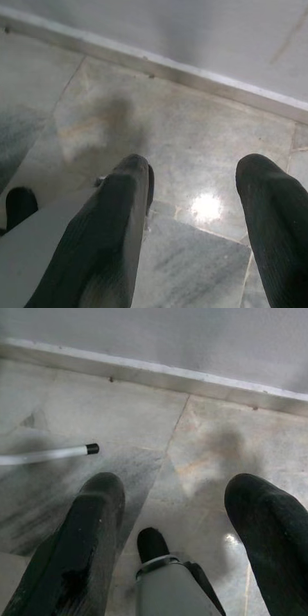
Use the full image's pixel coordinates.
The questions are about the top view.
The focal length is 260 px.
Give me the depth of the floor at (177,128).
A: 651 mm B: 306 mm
A
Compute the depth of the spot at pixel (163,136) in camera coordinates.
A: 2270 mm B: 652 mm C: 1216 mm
B
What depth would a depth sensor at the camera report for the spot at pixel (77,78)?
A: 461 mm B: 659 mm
B
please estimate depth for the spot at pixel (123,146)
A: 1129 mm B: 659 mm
B
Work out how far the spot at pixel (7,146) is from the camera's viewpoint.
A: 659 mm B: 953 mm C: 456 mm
A
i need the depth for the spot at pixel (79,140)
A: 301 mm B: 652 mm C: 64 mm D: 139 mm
B
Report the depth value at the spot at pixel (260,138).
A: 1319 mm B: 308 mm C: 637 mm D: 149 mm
C
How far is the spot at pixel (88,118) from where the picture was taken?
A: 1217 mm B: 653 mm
B
